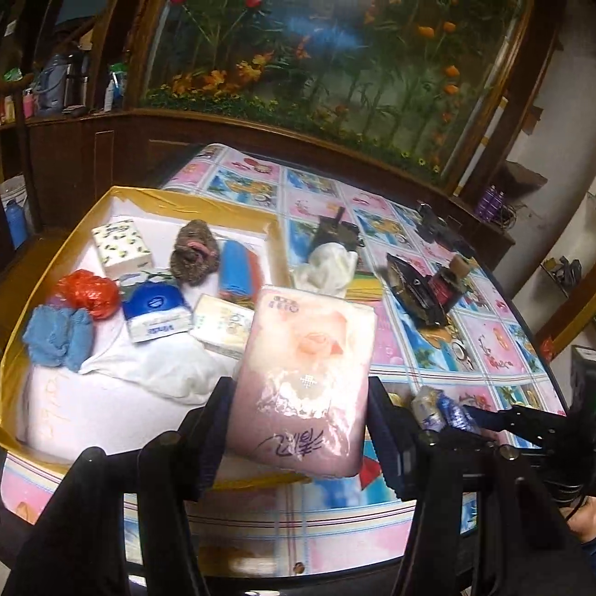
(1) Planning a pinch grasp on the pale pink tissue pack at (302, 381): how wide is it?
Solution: 51 millimeters.
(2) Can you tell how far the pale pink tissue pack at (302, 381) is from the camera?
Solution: 104 millimeters.
